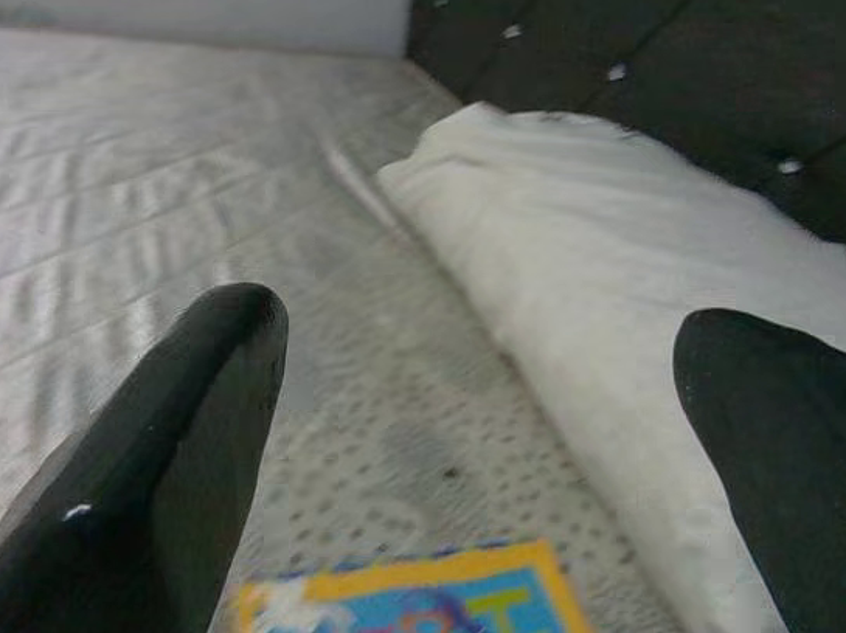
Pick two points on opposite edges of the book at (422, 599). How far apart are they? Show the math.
Actual span ≈ 19.3 cm
Endpoints: (235, 599), (576, 599)
Span in the image = 576 - 235 = 341 px
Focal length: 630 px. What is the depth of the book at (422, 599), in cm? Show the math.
Distance from the camera = focal length * actual span / span in the image = 630 * 19.3 / 341 = 35.7 cm
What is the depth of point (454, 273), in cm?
59.1
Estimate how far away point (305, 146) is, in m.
0.871
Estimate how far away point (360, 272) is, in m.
0.636
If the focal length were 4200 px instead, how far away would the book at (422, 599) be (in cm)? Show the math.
Distance from the camera = focal length * actual span / span in the image = 4200 * 19.3 / 341 = 237.7 cm
